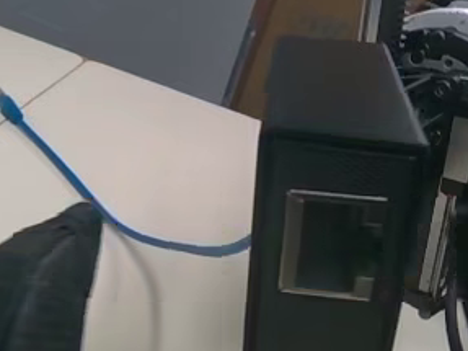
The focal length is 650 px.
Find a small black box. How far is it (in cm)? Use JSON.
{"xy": [343, 147], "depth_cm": 8.9}
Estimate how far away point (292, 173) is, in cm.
9.0
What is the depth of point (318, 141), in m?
0.089
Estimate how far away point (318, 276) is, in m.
0.095
